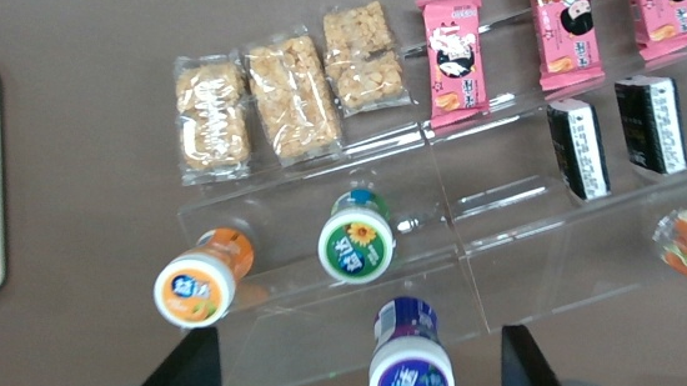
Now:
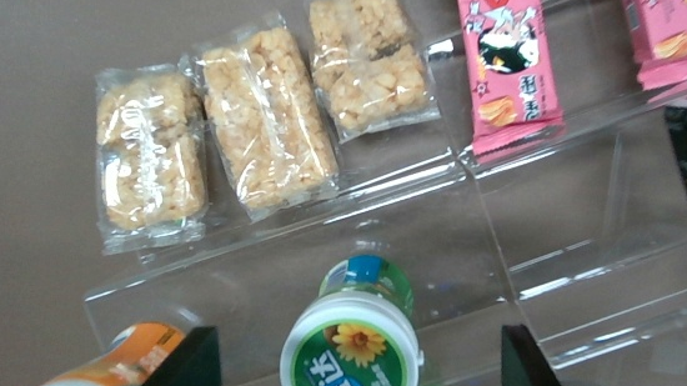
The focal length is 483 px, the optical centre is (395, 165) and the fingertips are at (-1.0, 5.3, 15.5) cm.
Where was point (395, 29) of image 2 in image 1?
[383, 40]
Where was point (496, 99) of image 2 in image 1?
[447, 93]
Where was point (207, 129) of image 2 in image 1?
[251, 102]
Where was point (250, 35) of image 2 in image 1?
[283, 39]
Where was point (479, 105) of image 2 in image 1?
[435, 97]
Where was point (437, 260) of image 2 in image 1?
[405, 194]
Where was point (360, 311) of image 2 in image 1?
[362, 216]
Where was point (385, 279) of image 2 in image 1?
[373, 203]
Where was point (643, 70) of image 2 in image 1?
[543, 78]
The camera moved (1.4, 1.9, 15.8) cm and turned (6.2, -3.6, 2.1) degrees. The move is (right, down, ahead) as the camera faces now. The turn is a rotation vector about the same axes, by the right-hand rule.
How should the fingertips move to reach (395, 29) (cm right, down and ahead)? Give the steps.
Same point in image 1: (383, 40)
Lens distortion: small
Corrected for the turn = (383, 40) rotated by (-6.2, 3.6, -2.1) degrees = (410, 94)
Parallax in y = 94 - 29 = 65 px
Pixels from centre = 94 - 165 = -71 px
Depth = (focal length * move down - pixels from centre * move ahead) / parallax = (483 * 1.9 - (-71) * 15.8) / 65 = (917.7 - (-1121.8)) / 65 = 2039.5 / 65 = 31.4 cm
Right of the camera = (x - centre x) * depth / focal length = (395 - 395) * 31.4 / 483 = 0.0 cm
Down from the camera = (y - centre y) * depth / focal length = (29 - 165) * 31.4 / 483 = -8.8 cm
Offset = (right, down, depth) - fingertips = (0.0, -8.8, 31.4) - (-1.0, 5.3, 15.5) = (1.0, -14.1, 15.9) cm
Would the fingertips close on that exact spot? no
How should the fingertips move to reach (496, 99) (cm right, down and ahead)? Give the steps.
Same point in image 1: (447, 93)
Lens distortion: small
Corrected for the turn = (447, 93) rotated by (-6.2, 3.6, -2.1) degrees = (476, 143)
Parallax in y = 143 - 99 = 44 px
Pixels from centre = 143 - 165 = -22 px
Depth = (focal length * move down - pixels from centre * move ahead) / parallax = (483 * 1.9 - (-22) * 15.8) / 44 = (917.7 - (-347.6)) / 44 = 1265.3 / 44 = 28.8 cm
Right of the camera = (x - centre x) * depth / focal length = (496 - 395) * 28.8 / 483 = 6.0 cm
Down from the camera = (y - centre y) * depth / focal length = (99 - 165) * 28.8 / 483 = -3.9 cm
Offset = (right, down, depth) - fingertips = (6.0, -3.9, 28.8) - (-1.0, 5.3, 15.5) = (7.0, -9.2, 13.3) cm
Would the fingertips close on that exact spot? no
